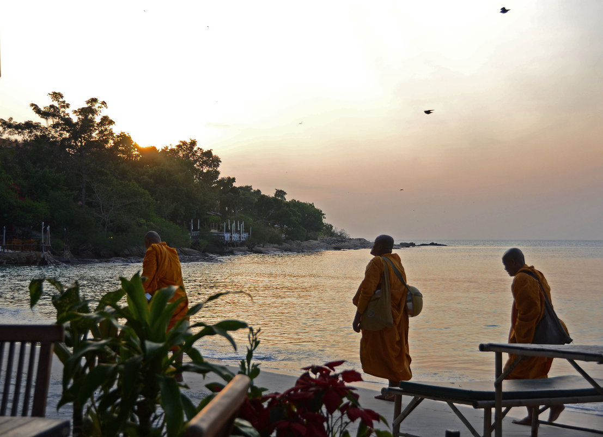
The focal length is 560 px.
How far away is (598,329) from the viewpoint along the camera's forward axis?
14.9 meters

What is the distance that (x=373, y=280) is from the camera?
512 cm

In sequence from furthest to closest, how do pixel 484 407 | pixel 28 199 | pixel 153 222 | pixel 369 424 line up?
pixel 153 222 > pixel 28 199 > pixel 484 407 > pixel 369 424

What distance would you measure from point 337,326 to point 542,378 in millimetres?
10054

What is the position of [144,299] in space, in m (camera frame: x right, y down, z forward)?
(-0.51, 0.26, 1.81)

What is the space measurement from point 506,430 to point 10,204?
144 feet

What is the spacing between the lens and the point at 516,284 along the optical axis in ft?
14.3

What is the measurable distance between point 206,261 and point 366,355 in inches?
2011

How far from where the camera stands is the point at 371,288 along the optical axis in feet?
16.7

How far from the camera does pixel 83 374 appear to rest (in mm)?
1972

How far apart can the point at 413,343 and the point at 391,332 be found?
6.79 m

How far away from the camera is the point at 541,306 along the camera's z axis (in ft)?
14.4

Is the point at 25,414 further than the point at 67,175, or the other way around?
the point at 67,175

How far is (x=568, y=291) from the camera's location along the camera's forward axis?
88.9ft

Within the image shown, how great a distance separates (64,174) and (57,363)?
47309 mm

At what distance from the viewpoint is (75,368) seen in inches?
71.2

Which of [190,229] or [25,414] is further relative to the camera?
[190,229]

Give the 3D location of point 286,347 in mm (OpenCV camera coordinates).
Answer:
(-270, 2374, 10297)

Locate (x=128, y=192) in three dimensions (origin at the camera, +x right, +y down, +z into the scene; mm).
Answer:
(-15611, -2314, 50625)

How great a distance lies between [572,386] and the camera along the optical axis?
11.1ft

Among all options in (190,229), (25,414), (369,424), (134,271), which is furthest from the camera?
(190,229)

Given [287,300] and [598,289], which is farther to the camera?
[598,289]

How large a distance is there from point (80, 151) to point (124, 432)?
54383mm
